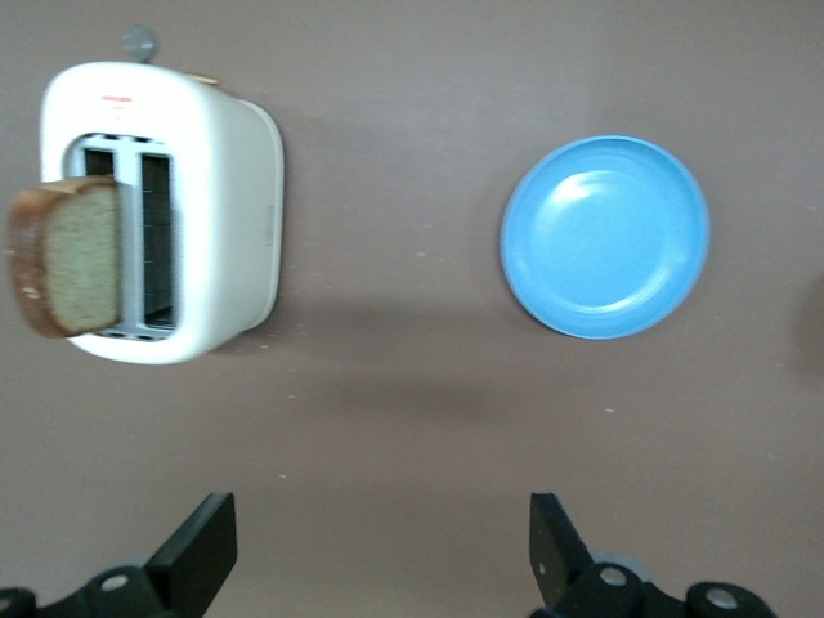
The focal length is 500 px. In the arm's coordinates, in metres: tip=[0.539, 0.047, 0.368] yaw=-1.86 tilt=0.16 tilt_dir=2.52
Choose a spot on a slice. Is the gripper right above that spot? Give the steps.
Slice: at (65, 222)
Where the gripper would land: (424, 289)
Gap right in the image ≈ -0.222 m
Gap up in the image ≈ 0.087 m
Image right, in the arm's axes = (cos(yaw), sin(yaw)) = (cos(-1.86), sin(-1.86)) = (-0.285, -0.958)
Image up, in the arm's axes = (-sin(yaw), cos(yaw)) = (0.958, -0.285)
Move = gap right × image right + gap up × image up = -0.222 × (-0.285, -0.958) + 0.087 × (0.958, -0.285) = (0.147, 0.188) m
Goal = tip + move = (0.539, 0.047) + (0.147, 0.188) = (0.686, 0.235) m
Length of the move = √(0.147² + 0.188²) = 0.239 m
Lined up (within 0.02 m)? 0.239 ≥ 0.02, so no
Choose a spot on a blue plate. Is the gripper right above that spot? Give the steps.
Blue plate: at (605, 234)
Where the gripper would land: (424, 289)
Gap right in the image ≈ 0.184 m
Gap up in the image ≈ 0.054 m
Image right, in the arm's axes = (cos(yaw), sin(yaw)) = (cos(-1.86), sin(-1.86)) = (-0.285, -0.958)
Image up, in the arm's axes = (-sin(yaw), cos(yaw)) = (0.958, -0.285)
Move = gap right × image right + gap up × image up = 0.184 × (-0.285, -0.958) + 0.054 × (0.958, -0.285) = (-0.001, -0.192) m
Goal = tip + move = (0.539, 0.047) + (-0.001, -0.192) = (0.538, -0.145) m
Length of the move = √((-0.001)² + (-0.192)²) = 0.192 m
Lined up (within 0.02 m)? 0.192 ≥ 0.02, so no
